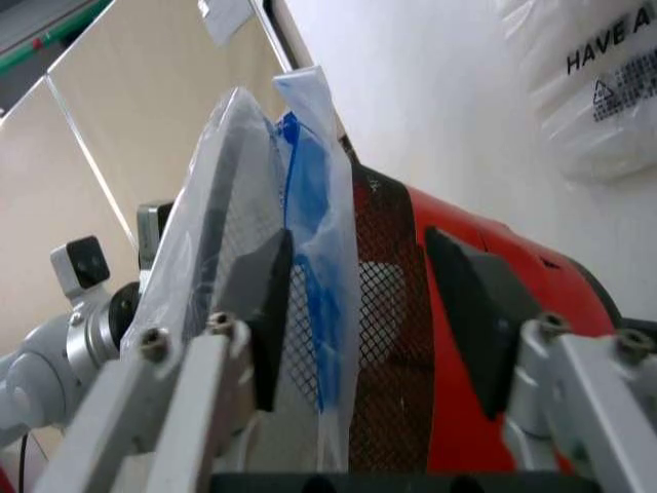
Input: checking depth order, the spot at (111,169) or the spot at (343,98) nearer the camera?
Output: spot at (343,98)
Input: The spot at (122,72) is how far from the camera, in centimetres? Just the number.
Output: 208
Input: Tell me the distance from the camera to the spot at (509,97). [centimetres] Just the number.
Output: 48
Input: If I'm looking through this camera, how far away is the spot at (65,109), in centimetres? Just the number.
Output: 204
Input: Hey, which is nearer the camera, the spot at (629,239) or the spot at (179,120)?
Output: spot at (629,239)
